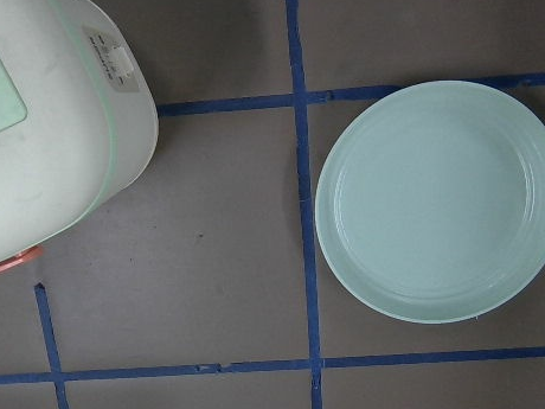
(1) Verify: the spot at pixel (244, 383) has smaller depth from the camera than the spot at pixel (385, 72). Return a boolean.
Solution: False
(2) Compute the depth of the spot at pixel (119, 209) in camera coordinates. In cm, please.
Solution: 48.4
(3) With the spot at pixel (523, 134) as zero, what's the depth of the spot at pixel (128, 394) in cm?
Solution: 8.6
(4) Q: distance between the spot at pixel (198, 123) and the spot at pixel (244, 383) in cm?
Solution: 24.7
(5) The spot at pixel (299, 242) is how far from the camera in cm?
Solution: 48.3
(6) Where along the depth axis is the spot at pixel (198, 123), counting from the camera in cm?
Solution: 46.4
(7) Using depth, how far is the spot at pixel (299, 242) from the spot at pixel (385, 72) in cm?
Solution: 16.0
